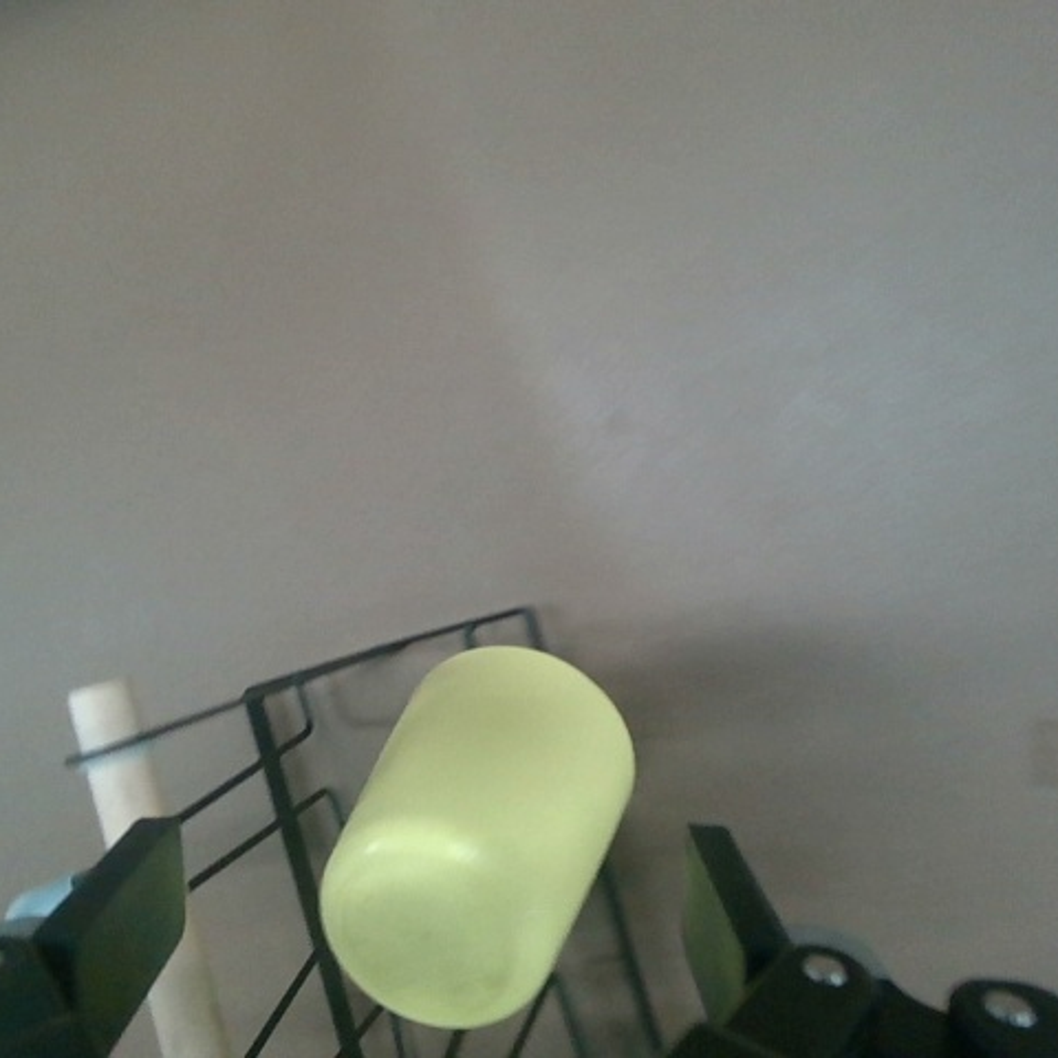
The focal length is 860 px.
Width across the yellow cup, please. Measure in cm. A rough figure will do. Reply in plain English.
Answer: Edge to edge, the yellow cup spans 5 centimeters.
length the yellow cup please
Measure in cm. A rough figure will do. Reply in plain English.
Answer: The physical length of the yellow cup comes to roughly 8 centimeters.
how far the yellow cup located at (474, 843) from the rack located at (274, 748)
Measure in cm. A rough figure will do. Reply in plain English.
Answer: Measured in 3D, the distance from the yellow cup located at (474, 843) to the rack located at (274, 748) is 23 centimeters.
